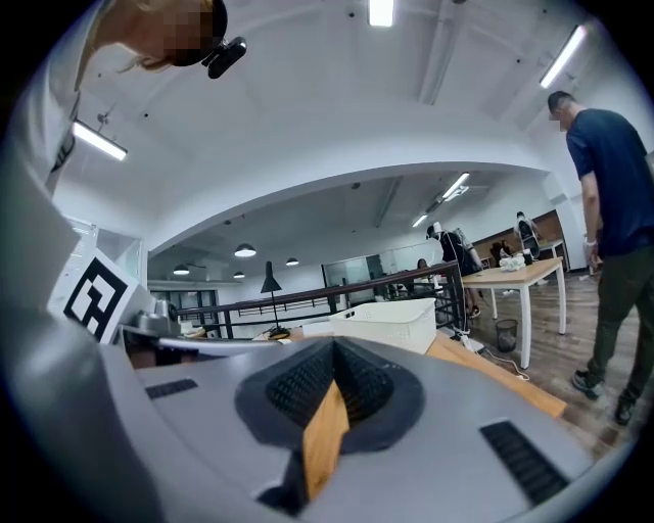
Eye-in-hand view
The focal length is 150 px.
**The point at 324,121 or the point at 436,150: which one is nearer the camera?
1) the point at 436,150
2) the point at 324,121**
1

**The point at 451,150 or the point at 409,331: which one is nearer the camera?
1) the point at 451,150
2) the point at 409,331**
2

**The point at 255,128 or the point at 449,283: which one is nearer the camera?
1) the point at 255,128
2) the point at 449,283**
2

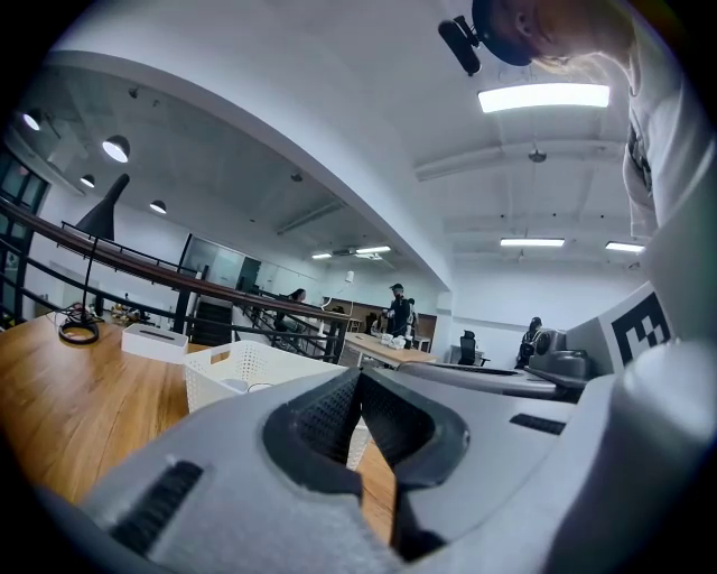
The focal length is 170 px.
**The point at 275,327 or the point at 471,156: which one is nearer the camera?
1) the point at 471,156
2) the point at 275,327**
1

**The point at 504,272 or the point at 303,133: which one is nearer the camera?
1) the point at 303,133
2) the point at 504,272**
1

**The point at 241,220 or the point at 318,172: which one is nearer the camera?
1) the point at 241,220
2) the point at 318,172**
2

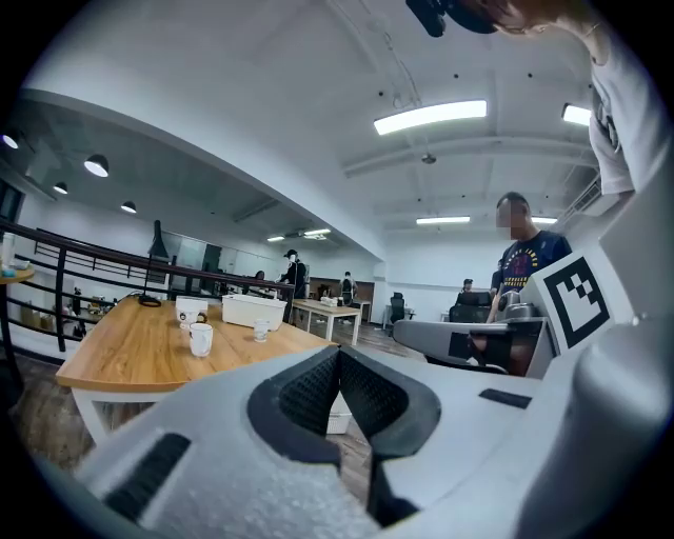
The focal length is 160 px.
**The point at 393,215 or the point at 334,292: which one is nearer the camera?
1) the point at 334,292
2) the point at 393,215**
2

**The point at 275,197 or the point at 447,284: which one is nearer the camera?
1) the point at 447,284
2) the point at 275,197**
2

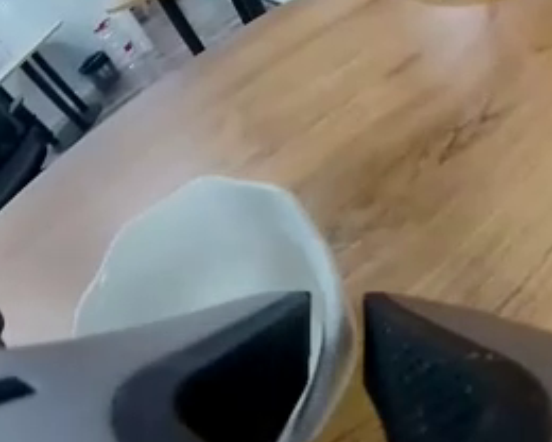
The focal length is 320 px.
**The point at 476,52 or the point at 474,302: which one is nearer the camera?
1) the point at 474,302
2) the point at 476,52**
1

**The point at 504,113 or the point at 128,1: which one is nearer the camera?
1) the point at 504,113
2) the point at 128,1**
1

